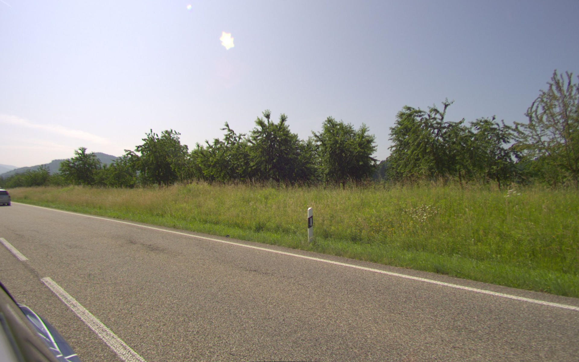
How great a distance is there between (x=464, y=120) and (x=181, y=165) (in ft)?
88.5

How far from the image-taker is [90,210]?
18.9 meters

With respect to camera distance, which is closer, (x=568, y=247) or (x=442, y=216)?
(x=568, y=247)

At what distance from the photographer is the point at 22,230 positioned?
10.5 metres

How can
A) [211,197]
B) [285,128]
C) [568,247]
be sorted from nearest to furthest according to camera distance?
[568,247], [211,197], [285,128]

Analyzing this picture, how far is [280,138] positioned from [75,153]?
46789mm

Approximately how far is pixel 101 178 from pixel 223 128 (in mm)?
31739

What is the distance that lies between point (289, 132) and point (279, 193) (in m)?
12.5

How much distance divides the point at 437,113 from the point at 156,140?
110 feet

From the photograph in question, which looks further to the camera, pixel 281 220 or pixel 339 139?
pixel 339 139

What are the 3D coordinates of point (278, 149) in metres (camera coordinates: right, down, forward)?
(-0.58, -2.61, 26.07)

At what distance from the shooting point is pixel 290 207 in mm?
11026

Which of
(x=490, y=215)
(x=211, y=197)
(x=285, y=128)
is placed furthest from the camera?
(x=285, y=128)

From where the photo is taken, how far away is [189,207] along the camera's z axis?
15.0 m

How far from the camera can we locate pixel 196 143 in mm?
43613

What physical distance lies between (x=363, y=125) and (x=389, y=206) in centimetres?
1285

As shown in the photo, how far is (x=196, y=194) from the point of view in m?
17.4

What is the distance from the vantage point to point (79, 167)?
174 feet

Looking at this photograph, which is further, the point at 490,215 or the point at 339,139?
the point at 339,139

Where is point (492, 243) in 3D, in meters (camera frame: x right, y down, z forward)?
(4.57, 1.37, 6.61)

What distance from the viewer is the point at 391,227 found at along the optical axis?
8.51 m

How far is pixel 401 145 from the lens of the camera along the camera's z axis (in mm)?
28288

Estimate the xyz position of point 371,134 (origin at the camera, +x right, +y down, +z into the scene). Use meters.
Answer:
(6.53, -3.28, 22.55)
